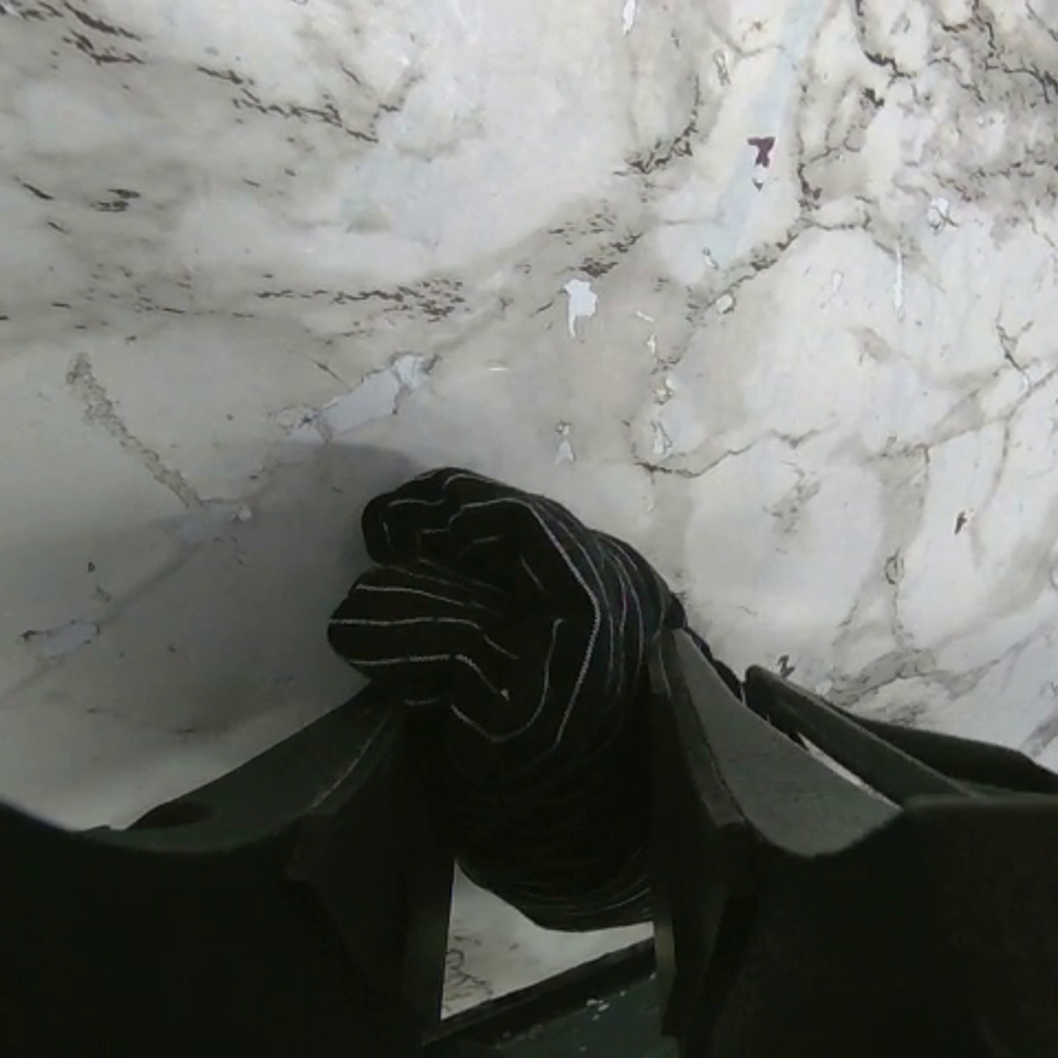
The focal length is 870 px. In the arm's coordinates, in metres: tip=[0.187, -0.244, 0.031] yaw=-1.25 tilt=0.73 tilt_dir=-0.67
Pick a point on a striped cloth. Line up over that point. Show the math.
Striped cloth: at (510, 618)
Where the gripper would land: (488, 594)
Gap right in the image: about -0.011 m (measured in the arm's xy plane; from this camera angle, the point appears right of the landing spot)
Gap up in the image: about 0.013 m (measured in the arm's xy plane; from this camera angle, the point appears below the landing spot)
Image right, in the arm's axes = (cos(yaw), sin(yaw)) = (cos(-1.25), sin(-1.25)) = (0.315, -0.949)
Image up, in the arm's axes = (-sin(yaw), cos(yaw)) = (0.949, 0.315)
Move = gap right * image right + gap up * image up = -0.011 * (0.315, -0.949) + 0.013 * (0.949, 0.315) = (0.009, 0.015) m
Goal = tip + move = (0.187, -0.244) + (0.009, 0.015) = (0.196, -0.229) m
Length of the move = sqrt(0.009^2 + 0.015^2) = 0.017 m
Lined up to begin with (within 0.02 m)? 0.017 < 0.02, so yes
